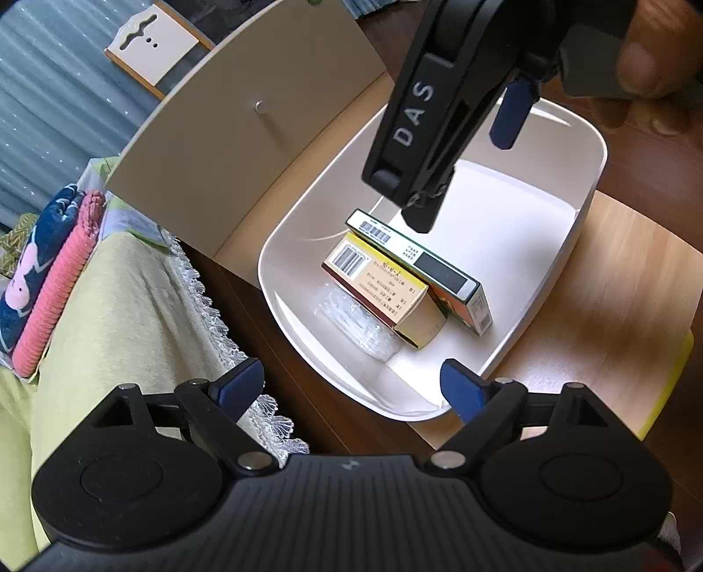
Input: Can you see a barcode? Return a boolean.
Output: True
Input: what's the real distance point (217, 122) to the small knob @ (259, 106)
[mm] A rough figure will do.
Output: The distance is about 59 mm.
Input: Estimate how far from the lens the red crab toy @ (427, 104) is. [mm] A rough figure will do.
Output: I don't see a red crab toy.
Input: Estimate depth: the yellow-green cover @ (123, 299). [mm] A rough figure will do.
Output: About 403 mm from the camera.
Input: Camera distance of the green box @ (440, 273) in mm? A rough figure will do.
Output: Roughly 240 mm from the viewpoint.
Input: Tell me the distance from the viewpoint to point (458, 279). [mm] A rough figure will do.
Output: Approximately 230 mm.
